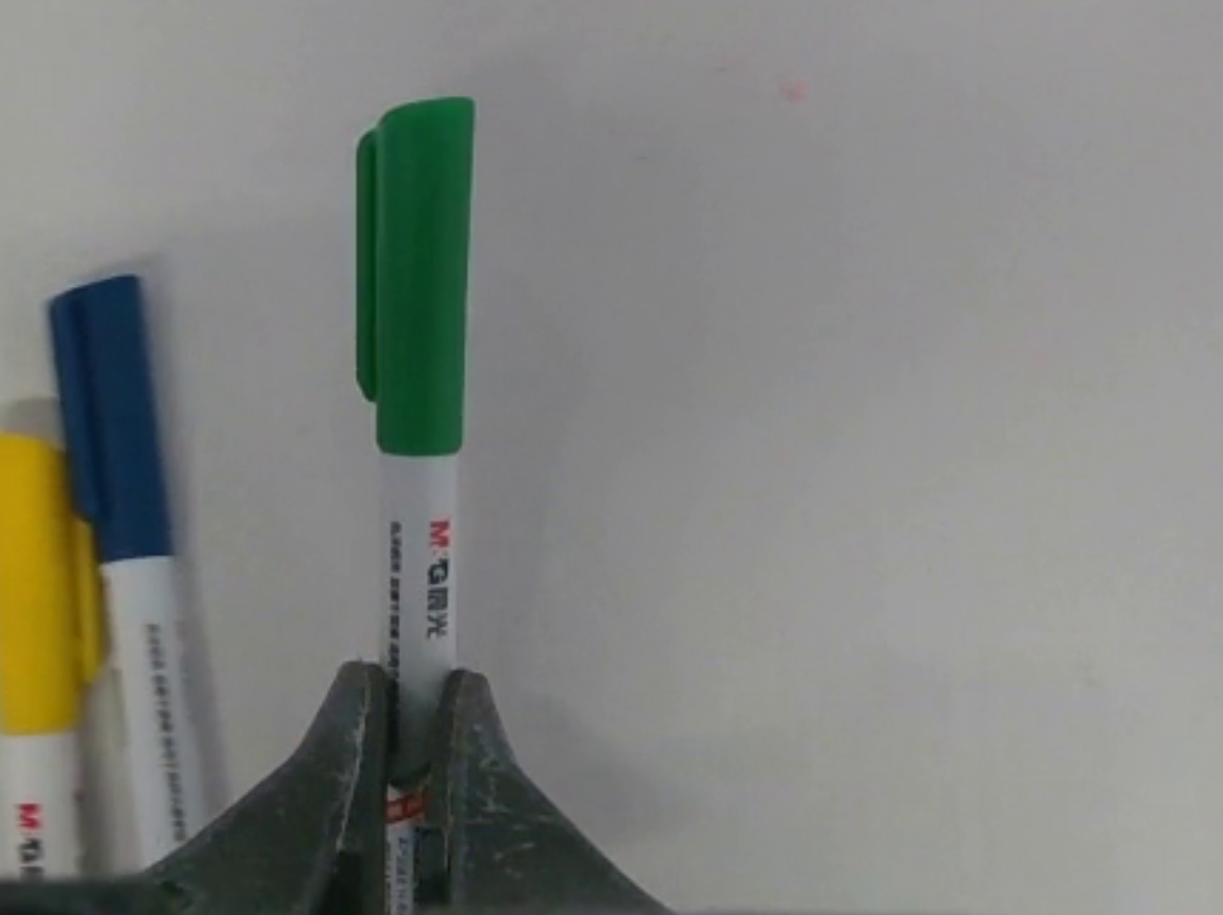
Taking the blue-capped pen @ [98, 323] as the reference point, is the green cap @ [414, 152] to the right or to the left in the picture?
Right
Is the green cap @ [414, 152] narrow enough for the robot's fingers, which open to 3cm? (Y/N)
Y
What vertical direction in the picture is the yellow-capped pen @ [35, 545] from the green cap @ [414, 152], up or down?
Down
